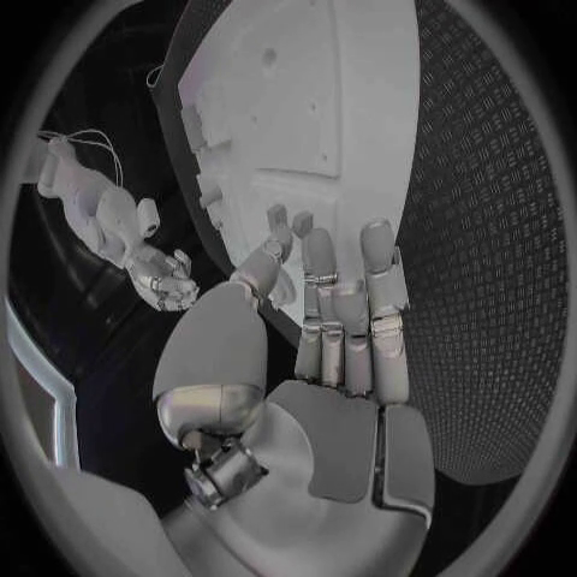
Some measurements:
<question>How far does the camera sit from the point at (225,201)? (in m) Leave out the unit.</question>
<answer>0.240</answer>
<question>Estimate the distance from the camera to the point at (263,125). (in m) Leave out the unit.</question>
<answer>0.120</answer>
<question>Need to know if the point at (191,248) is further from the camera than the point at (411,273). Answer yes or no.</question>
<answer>yes</answer>
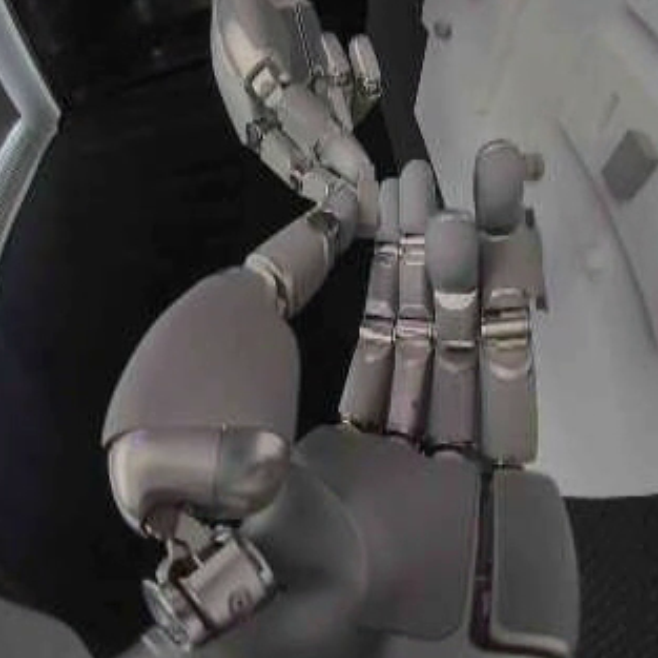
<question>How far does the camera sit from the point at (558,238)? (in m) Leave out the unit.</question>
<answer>0.133</answer>
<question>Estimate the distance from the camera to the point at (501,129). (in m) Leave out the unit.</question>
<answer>0.165</answer>
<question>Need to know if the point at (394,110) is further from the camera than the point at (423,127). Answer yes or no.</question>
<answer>yes</answer>
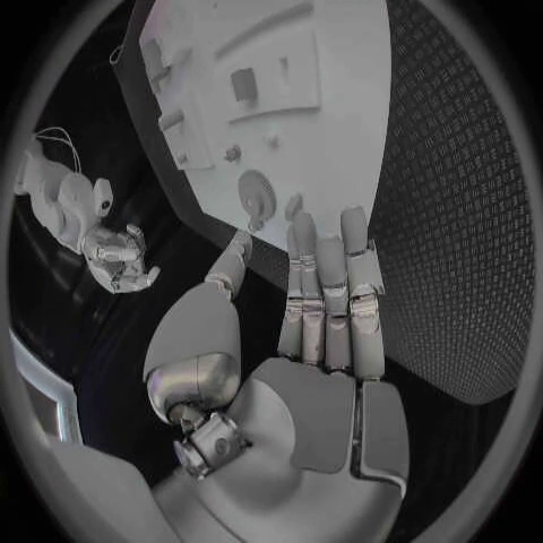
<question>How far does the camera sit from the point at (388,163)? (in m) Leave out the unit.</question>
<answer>0.087</answer>
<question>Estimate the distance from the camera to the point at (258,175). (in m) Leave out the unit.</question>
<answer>0.167</answer>
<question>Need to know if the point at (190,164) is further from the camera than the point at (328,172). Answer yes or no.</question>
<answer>yes</answer>
